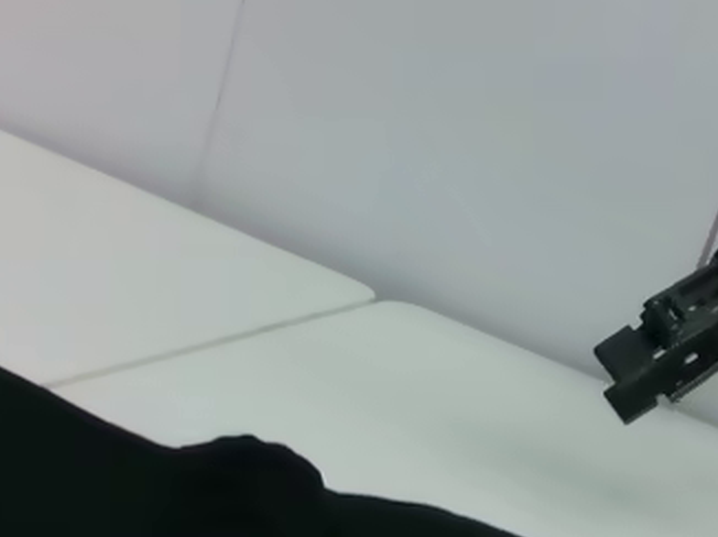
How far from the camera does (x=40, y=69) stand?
986mm

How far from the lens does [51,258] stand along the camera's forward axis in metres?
0.770

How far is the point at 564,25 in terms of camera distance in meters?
0.826

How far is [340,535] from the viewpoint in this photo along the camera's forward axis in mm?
513

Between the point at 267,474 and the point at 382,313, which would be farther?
the point at 382,313

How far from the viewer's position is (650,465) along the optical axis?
28.73 inches

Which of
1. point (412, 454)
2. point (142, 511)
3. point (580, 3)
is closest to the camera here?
point (142, 511)

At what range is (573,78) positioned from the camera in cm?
82.9

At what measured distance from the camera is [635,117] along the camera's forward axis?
2.679 ft

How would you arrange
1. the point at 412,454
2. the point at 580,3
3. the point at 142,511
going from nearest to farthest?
1. the point at 142,511
2. the point at 412,454
3. the point at 580,3

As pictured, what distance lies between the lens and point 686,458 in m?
0.756

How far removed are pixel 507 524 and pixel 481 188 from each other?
0.320m

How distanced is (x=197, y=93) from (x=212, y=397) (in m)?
0.352

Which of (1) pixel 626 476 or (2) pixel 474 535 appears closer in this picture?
(2) pixel 474 535

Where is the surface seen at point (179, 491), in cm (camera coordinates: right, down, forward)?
(-7.0, 8.7, 52.0)

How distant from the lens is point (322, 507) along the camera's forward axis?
529 mm

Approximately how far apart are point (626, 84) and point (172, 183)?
330mm

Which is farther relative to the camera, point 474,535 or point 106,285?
point 106,285

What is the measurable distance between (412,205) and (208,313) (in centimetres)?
18.8

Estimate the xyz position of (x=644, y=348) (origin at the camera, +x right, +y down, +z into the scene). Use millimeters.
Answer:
(126, 36, 593)

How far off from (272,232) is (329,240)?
1.73 inches

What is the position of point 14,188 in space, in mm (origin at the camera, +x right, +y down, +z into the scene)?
(-224, -52, 885)

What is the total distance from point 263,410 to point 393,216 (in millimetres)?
282
